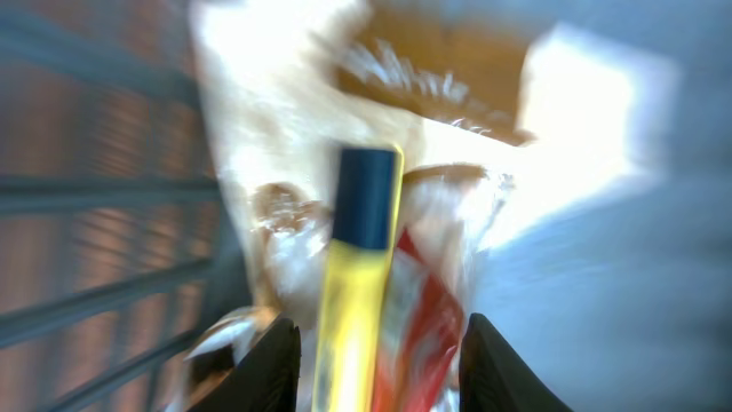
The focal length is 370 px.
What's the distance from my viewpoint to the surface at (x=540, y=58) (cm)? 15.9 centimetres
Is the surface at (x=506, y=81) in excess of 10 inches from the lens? No
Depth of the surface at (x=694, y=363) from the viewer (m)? 0.160 metres
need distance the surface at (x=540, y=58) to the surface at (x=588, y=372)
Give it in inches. 5.6 inches
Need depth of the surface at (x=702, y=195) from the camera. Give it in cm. 15.5 centimetres
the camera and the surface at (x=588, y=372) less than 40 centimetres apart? Yes
